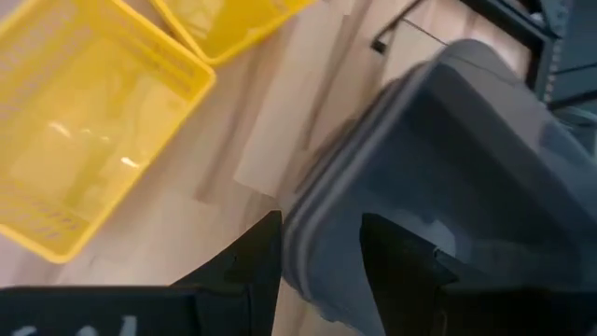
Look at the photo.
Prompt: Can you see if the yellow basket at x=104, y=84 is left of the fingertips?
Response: Yes

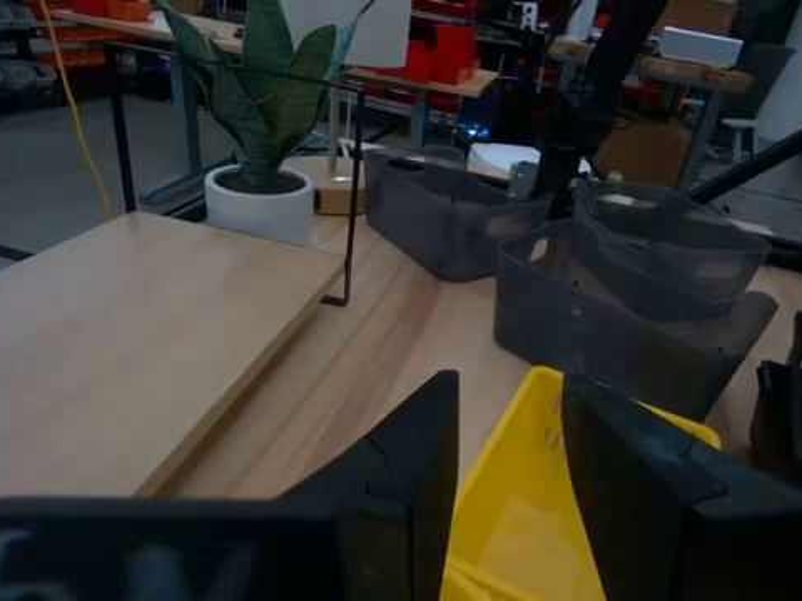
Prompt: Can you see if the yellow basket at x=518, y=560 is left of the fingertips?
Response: No

